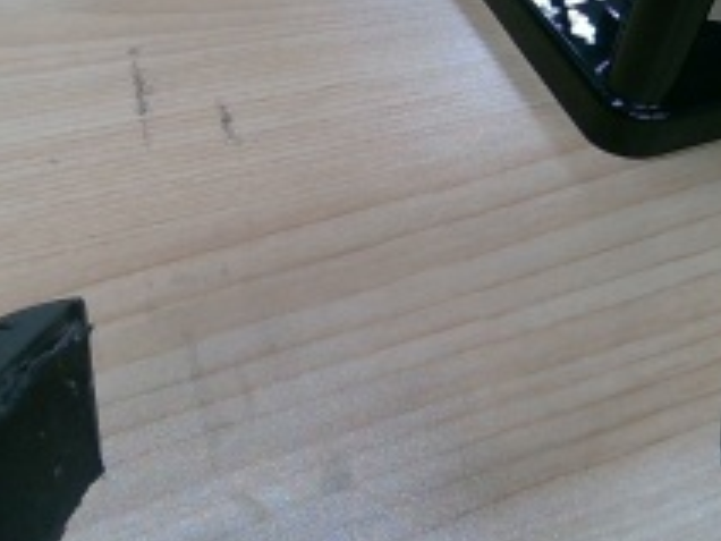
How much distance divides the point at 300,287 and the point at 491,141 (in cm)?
6.6

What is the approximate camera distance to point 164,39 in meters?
0.215

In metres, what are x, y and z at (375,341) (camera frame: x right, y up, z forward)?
(0.003, -0.015, 0.154)

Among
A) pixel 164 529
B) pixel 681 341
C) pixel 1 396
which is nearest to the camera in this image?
pixel 1 396

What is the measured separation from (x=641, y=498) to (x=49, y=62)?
187 millimetres

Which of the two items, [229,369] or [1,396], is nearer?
[1,396]

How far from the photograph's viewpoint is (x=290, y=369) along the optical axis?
0.150 metres

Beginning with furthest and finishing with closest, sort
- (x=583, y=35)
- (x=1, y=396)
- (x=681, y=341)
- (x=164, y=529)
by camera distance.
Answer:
(x=583, y=35) > (x=681, y=341) > (x=164, y=529) > (x=1, y=396)

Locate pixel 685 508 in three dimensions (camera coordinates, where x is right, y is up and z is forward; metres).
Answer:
(0.059, -0.043, 0.134)

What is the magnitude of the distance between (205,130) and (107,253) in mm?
44

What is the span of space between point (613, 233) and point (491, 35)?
7.6 cm

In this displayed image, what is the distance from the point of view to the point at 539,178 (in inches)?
7.22

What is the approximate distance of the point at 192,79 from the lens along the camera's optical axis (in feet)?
0.669

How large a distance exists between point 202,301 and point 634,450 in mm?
92

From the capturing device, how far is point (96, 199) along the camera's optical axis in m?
0.177

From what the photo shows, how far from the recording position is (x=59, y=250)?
6.58 inches

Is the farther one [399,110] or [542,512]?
[399,110]

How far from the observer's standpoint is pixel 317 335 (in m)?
0.155

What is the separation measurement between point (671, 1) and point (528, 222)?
56mm

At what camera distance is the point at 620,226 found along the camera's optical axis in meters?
0.174

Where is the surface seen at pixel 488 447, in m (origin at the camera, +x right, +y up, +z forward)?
(0.024, -0.034, 0.141)

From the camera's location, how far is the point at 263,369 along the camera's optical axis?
0.150 metres

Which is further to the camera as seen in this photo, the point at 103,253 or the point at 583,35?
the point at 583,35
